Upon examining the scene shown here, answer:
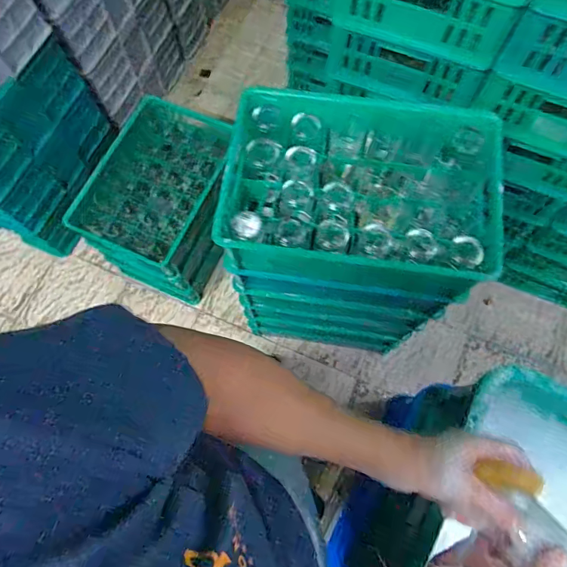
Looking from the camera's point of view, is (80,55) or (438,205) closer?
(438,205)

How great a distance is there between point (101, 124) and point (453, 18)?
3.991ft

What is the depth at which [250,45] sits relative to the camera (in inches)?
78.27

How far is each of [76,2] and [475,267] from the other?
135.3cm

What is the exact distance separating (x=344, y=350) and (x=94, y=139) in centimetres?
115.2

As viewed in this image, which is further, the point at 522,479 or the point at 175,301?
the point at 175,301

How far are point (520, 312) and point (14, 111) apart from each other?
1689mm

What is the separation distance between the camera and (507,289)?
1.48m

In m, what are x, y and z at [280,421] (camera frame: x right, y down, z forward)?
(-0.003, 0.135, 0.418)

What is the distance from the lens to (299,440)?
417 mm

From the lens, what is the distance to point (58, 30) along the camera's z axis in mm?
1242

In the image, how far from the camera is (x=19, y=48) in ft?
3.70

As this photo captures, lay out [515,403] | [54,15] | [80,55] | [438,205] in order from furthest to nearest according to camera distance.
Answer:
1. [80,55]
2. [54,15]
3. [438,205]
4. [515,403]

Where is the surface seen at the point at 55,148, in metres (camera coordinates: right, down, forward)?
(-0.726, -0.429, 1.367)

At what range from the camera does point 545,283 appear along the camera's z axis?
1.39 meters

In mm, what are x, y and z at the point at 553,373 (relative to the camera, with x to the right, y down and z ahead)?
(930, 309, 1476)

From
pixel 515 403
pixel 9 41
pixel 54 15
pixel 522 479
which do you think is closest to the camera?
pixel 522 479

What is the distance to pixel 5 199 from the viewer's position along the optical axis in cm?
128.3

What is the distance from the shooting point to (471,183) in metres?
0.81

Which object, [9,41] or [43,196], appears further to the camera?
[43,196]

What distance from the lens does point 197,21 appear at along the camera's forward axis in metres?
1.88

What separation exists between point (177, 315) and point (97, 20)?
3.252 ft

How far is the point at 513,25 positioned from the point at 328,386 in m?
1.10
